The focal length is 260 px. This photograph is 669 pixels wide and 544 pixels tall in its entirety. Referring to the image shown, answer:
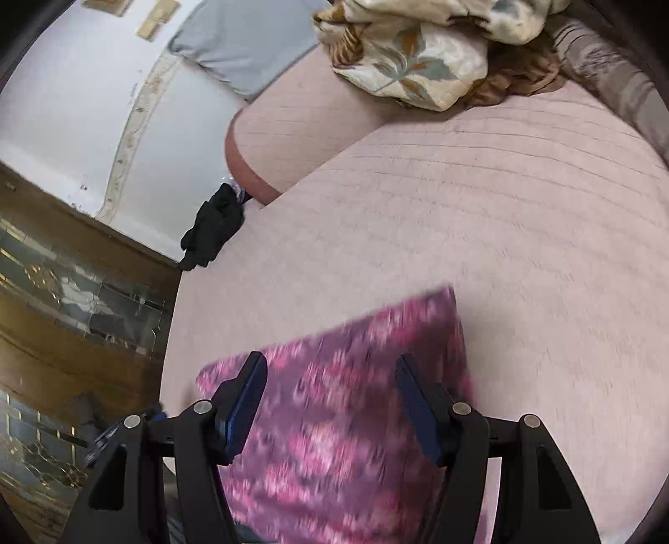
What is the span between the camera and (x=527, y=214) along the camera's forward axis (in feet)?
0.648

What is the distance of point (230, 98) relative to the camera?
61.1cm

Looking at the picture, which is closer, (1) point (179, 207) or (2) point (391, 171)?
(2) point (391, 171)

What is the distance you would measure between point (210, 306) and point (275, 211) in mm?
293

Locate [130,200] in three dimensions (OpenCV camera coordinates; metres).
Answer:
(-0.988, -0.427, 0.927)

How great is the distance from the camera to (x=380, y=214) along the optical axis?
0.343 metres

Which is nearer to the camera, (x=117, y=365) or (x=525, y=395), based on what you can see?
(x=525, y=395)

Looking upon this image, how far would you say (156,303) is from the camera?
3.625ft

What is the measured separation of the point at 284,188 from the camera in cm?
61.3

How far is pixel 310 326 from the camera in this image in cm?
34.6

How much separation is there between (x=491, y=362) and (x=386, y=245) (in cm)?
18.7

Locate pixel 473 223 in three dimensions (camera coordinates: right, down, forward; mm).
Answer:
(153, -68, 241)

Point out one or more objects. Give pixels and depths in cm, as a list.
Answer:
- black garment [213, 227]: 65.7 cm
- bedspread [501, 216]: 21.9 cm

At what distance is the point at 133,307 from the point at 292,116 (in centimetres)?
115.3

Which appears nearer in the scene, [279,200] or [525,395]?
[525,395]

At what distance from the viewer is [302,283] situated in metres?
0.398

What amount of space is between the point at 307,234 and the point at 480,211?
0.955ft

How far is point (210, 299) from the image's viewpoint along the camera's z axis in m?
0.636
